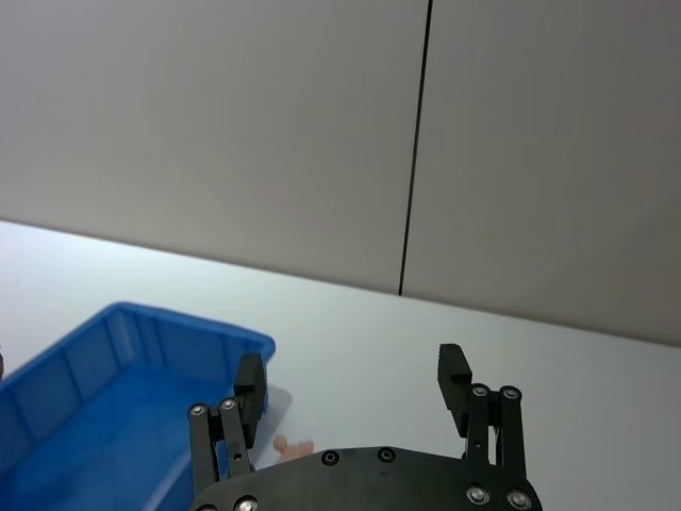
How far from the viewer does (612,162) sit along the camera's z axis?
0.422 metres

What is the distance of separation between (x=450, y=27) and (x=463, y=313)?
12.86 inches

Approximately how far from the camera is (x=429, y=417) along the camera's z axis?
1.264 feet

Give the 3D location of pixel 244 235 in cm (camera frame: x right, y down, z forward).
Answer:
(-13.7, -2.9, 60.6)

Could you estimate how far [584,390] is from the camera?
41.7cm

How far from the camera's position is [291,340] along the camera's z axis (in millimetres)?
480

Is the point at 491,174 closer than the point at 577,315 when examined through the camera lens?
Yes

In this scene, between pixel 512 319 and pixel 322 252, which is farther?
pixel 322 252

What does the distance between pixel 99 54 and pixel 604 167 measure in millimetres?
626

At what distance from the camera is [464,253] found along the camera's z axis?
518mm

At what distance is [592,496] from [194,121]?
1.899 feet

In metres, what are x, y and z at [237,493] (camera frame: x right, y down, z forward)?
(-0.025, 0.059, 0.104)

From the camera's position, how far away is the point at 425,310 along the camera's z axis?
53.7 centimetres

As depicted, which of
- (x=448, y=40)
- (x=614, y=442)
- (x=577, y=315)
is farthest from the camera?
(x=577, y=315)

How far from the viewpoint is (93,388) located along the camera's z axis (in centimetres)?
38.8

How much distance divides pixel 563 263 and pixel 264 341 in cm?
35.2

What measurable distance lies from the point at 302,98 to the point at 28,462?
43.8cm

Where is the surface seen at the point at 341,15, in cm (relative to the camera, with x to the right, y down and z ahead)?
(0.2, -25.7, 44.5)

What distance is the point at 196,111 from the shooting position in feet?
1.791

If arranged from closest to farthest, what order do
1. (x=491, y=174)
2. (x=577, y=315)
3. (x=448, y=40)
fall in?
(x=448, y=40)
(x=491, y=174)
(x=577, y=315)

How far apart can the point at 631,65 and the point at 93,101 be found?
0.645 metres

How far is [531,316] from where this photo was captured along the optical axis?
526 mm

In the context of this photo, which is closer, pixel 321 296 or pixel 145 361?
pixel 145 361
